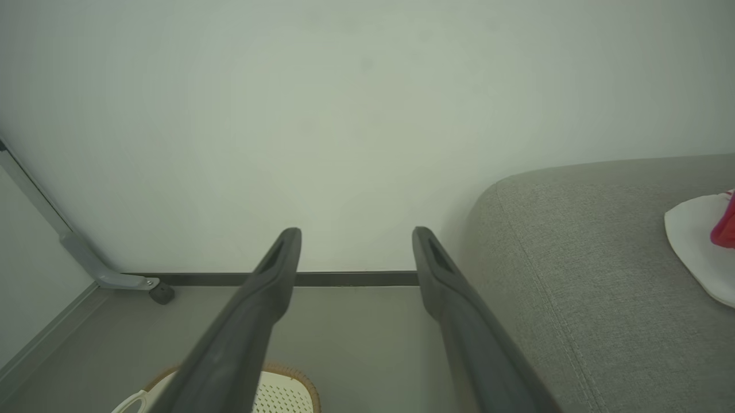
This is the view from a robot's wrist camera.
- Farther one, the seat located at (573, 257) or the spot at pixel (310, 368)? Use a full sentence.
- Of the seat located at (573, 257) and the spot at pixel (310, 368), the camera is farther from the spot at pixel (310, 368).
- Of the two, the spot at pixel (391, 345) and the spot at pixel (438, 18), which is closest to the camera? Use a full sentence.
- Weighing the spot at pixel (391, 345) against the spot at pixel (438, 18) for camera distance, the nearer is the spot at pixel (438, 18).
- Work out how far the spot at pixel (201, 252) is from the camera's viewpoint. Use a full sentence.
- The spot at pixel (201, 252) sits 72.5 cm from the camera.
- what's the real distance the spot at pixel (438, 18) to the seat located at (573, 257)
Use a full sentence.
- The segment joining the spot at pixel (438, 18) and the seat located at (573, 257) has a length of 34.3 cm.
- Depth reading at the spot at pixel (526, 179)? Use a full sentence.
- Relative to the camera, the spot at pixel (526, 179) sits at a depth of 40.4 cm.
